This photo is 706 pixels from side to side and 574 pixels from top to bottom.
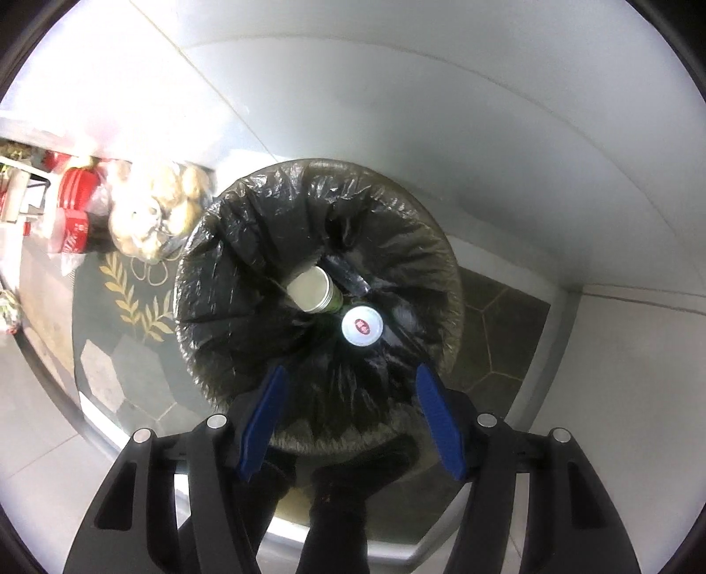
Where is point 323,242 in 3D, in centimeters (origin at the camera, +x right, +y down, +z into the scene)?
(-3.0, -6.0, 28.2)

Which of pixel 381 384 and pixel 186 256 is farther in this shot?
pixel 381 384

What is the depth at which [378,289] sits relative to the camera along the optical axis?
0.333 metres

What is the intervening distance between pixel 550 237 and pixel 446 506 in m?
0.692

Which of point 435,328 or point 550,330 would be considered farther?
point 550,330

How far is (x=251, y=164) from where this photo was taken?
0.392 m

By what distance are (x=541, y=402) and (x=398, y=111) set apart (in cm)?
54.6

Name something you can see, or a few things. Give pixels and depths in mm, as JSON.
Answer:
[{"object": "red logo", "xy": [362, 326], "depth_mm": 382}, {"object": "white paper cup", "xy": [310, 288], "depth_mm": 365}, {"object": "trash bin", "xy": [317, 221], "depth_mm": 250}]

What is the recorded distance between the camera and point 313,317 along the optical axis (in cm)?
37.6

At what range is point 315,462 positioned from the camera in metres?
0.538

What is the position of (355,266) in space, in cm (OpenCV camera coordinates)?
(0.4, -4.0, 32.5)

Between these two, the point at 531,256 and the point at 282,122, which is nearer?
the point at 282,122

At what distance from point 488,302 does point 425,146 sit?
14.89 inches

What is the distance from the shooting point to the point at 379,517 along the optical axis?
0.551 m

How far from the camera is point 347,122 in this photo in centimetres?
20.3

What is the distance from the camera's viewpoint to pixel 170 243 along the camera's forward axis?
47.2 centimetres

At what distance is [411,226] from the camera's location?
21.4 cm

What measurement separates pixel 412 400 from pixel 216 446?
0.202m
